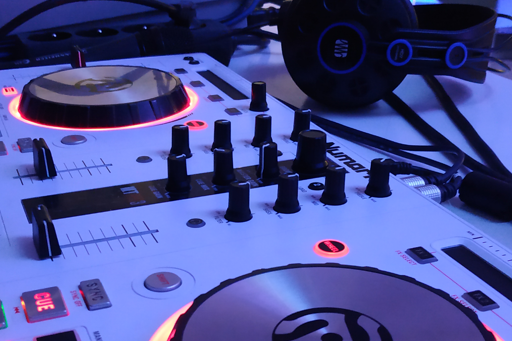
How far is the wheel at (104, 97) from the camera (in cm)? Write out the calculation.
Edges: (20, 98), (189, 98)
Actual size ≈ 11.5 cm
Size in pixels = 189 − 20 = 169 px
Focal length ≈ 710 px
Distance from the camera = focal length × actual size / size in pixels = 710 × 11.5 / 169 = 48.3 cm
